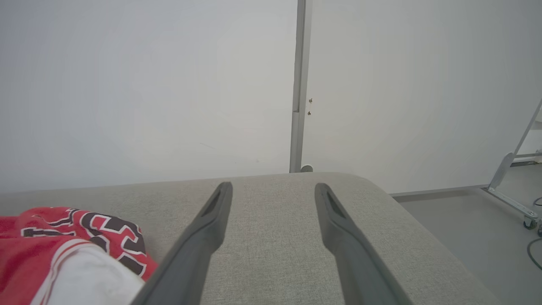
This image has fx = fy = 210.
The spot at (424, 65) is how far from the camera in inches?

26

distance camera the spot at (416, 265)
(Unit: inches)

10

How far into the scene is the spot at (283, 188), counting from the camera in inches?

16

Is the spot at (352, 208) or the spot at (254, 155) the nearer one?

spot at (352, 208)

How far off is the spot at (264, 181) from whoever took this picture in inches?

17

